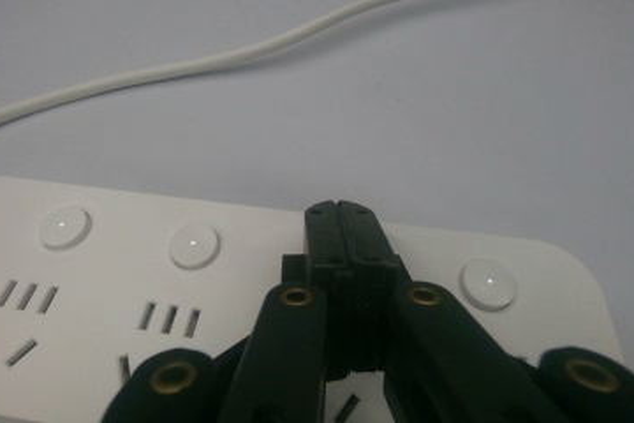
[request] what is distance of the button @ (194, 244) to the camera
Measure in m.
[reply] approx. 0.116 meters
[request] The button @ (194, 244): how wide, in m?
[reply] approx. 0.015 meters
